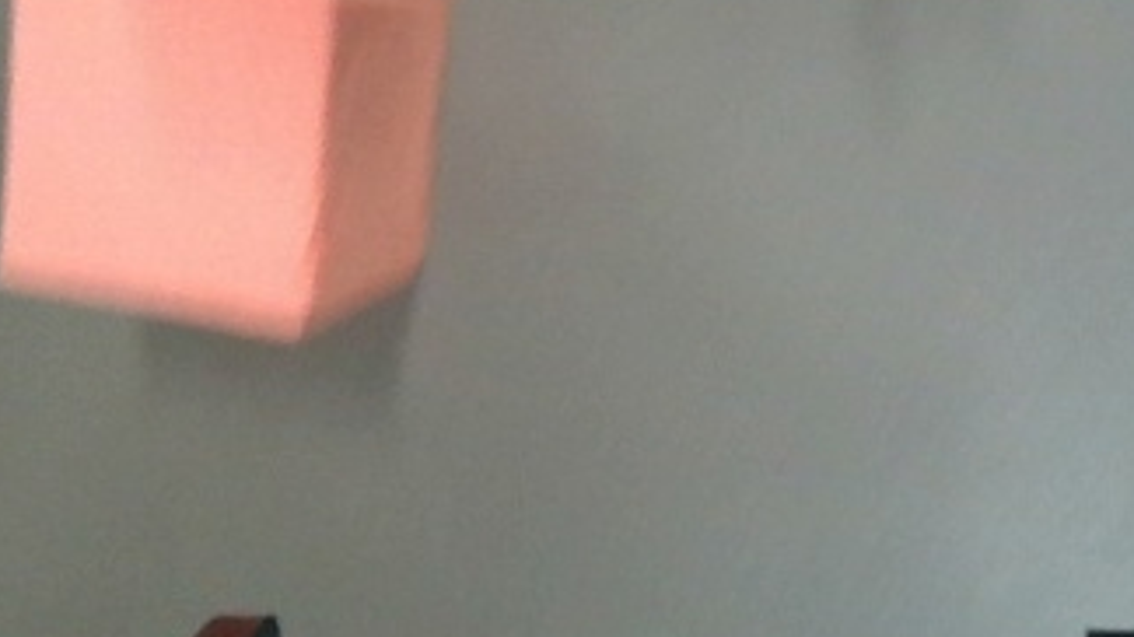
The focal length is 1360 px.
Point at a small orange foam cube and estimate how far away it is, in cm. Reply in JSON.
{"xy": [225, 99], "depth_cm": 23.6}
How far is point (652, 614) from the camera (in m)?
0.306
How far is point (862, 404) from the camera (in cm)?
29.4
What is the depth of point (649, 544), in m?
0.304
